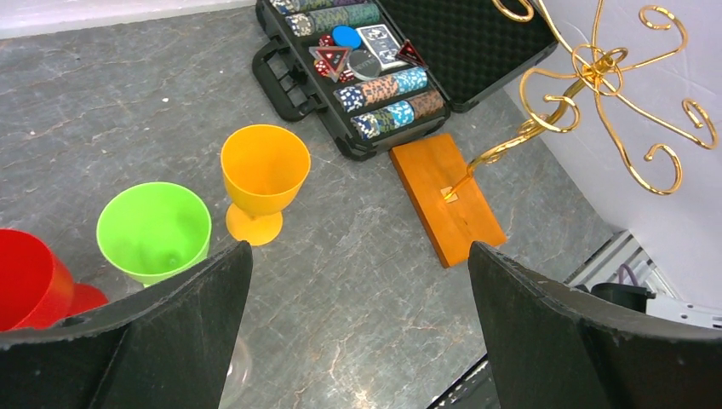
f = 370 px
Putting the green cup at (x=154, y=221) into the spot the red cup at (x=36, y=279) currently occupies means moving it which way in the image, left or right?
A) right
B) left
B
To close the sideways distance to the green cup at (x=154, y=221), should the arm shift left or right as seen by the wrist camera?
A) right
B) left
B
